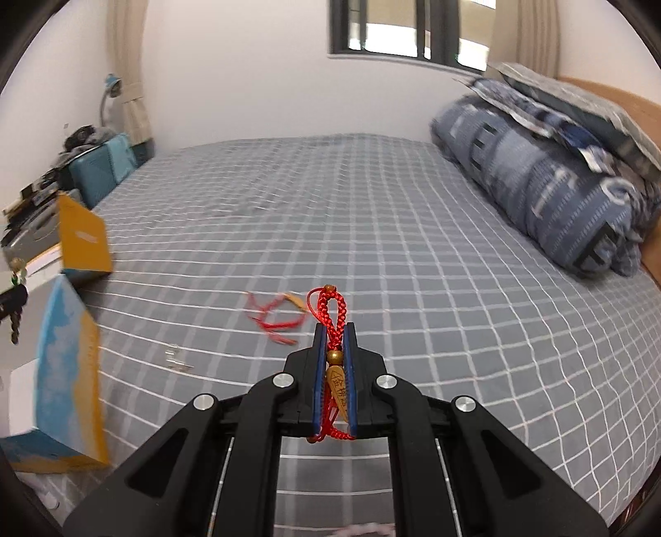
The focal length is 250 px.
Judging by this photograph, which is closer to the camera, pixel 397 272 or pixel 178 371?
pixel 178 371

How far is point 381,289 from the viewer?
0.367m

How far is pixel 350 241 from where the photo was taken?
48.0cm

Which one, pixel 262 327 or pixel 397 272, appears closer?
pixel 262 327

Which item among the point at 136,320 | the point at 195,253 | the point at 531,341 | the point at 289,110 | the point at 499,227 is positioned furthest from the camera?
the point at 289,110

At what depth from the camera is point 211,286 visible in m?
0.366

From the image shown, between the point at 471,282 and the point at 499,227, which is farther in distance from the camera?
the point at 499,227

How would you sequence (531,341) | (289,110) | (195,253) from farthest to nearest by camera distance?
(289,110) > (195,253) > (531,341)

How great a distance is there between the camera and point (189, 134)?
38.66 inches

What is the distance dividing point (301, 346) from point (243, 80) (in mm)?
1150

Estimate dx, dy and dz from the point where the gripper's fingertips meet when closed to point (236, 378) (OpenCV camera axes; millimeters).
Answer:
(-112, 83, 114)

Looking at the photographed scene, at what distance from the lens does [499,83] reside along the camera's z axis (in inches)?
21.84

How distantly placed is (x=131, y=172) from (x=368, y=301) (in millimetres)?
1332

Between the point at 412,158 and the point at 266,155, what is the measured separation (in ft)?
1.833

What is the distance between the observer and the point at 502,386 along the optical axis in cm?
22.8

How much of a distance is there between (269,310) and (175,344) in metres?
0.139

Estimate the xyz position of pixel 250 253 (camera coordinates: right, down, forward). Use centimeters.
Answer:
(-15.8, -2.8, 44.0)

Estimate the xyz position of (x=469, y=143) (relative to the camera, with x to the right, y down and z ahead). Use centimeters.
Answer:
(42.9, -41.1, 67.4)

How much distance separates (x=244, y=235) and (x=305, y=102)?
2.572 feet

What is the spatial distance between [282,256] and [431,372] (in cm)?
30.2

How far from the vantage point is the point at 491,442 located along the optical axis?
4.5cm

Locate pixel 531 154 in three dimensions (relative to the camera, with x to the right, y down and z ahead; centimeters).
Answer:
(47.3, -27.9, 43.8)

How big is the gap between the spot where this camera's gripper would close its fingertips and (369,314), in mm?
202

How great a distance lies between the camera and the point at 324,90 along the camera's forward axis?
2.923ft

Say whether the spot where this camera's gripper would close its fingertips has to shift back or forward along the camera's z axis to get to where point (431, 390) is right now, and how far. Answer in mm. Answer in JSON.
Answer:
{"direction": "forward", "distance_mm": 107}

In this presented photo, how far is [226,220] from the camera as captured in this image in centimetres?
55.5

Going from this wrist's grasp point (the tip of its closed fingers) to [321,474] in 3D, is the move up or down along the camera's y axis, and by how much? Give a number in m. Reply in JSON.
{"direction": "down", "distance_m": 0.144}
